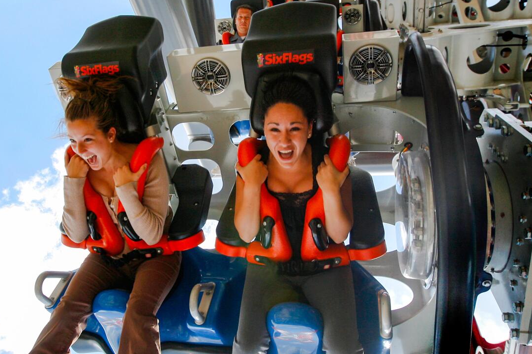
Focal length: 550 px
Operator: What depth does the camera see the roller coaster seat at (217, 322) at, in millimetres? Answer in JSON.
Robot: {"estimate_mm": 1985}
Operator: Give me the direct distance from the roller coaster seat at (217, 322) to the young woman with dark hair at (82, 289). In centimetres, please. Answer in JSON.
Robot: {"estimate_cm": 51.1}
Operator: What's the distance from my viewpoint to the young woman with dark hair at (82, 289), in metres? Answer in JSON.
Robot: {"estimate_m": 2.026}
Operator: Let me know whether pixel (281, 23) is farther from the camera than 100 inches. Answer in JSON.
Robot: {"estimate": false}
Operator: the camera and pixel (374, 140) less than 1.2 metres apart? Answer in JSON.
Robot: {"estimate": false}
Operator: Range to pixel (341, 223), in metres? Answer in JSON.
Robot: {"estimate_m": 1.847}
